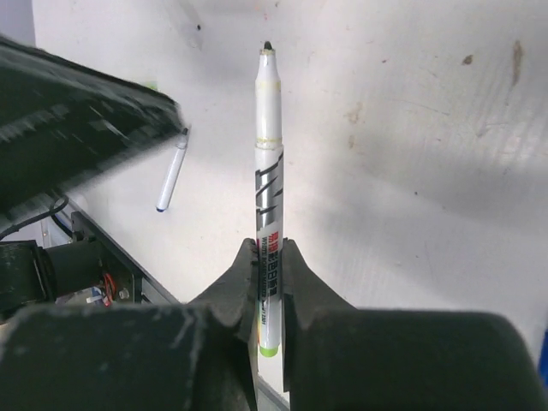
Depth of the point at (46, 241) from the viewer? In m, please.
0.651 m

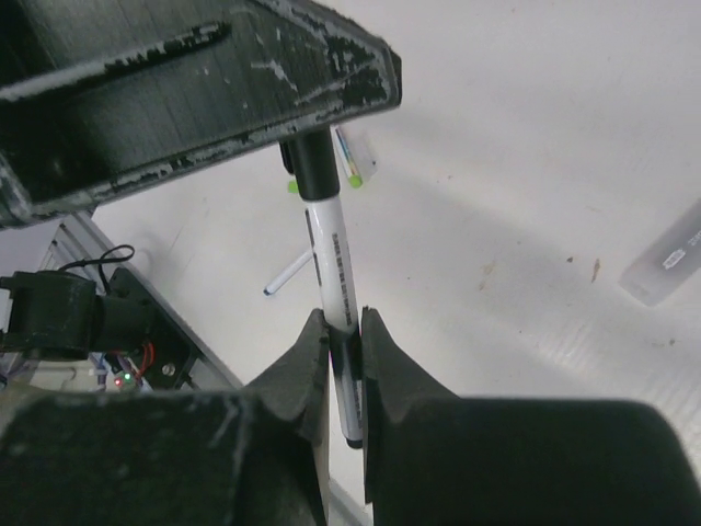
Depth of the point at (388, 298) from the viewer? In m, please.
0.343 m

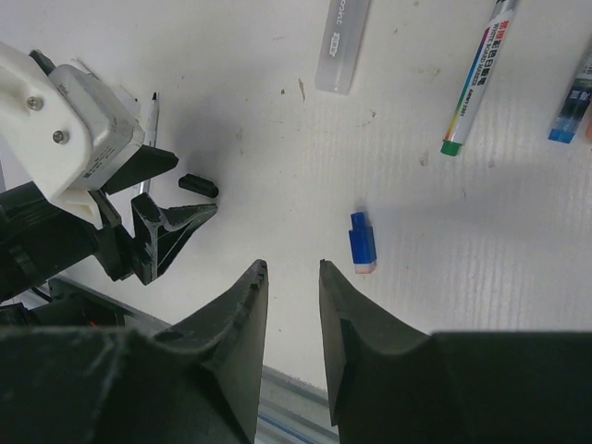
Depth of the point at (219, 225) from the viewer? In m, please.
0.323 m

